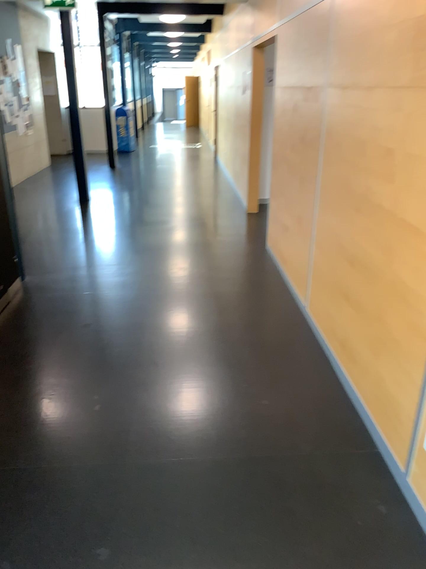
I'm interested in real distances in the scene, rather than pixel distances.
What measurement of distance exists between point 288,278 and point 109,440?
2.21m

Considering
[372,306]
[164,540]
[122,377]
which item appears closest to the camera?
[164,540]

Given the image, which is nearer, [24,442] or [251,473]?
[251,473]

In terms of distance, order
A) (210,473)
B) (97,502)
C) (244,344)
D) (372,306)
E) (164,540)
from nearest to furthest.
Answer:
(164,540)
(97,502)
(210,473)
(372,306)
(244,344)

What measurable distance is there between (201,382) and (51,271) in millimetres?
2246

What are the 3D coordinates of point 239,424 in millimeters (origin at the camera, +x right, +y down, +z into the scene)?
(138, 729, 2363)

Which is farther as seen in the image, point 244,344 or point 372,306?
point 244,344

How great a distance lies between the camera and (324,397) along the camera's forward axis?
2.57 meters

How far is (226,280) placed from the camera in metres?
4.14

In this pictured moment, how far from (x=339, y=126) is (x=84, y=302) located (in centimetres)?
227

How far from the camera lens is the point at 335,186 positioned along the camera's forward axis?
2715 mm

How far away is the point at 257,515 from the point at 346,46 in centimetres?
227

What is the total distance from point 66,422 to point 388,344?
158 centimetres

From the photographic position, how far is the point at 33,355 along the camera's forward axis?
296 cm

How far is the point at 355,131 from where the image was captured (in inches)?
93.4

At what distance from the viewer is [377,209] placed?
213cm

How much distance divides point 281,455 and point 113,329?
5.22ft

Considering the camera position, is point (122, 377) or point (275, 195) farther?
point (275, 195)

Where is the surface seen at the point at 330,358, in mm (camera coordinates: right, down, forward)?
(724, 486, 2891)

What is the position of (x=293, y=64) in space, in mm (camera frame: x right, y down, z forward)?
(620, -1638, 3631)

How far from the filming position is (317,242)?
3100mm

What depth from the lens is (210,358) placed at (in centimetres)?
296

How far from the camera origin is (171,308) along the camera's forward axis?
361 centimetres
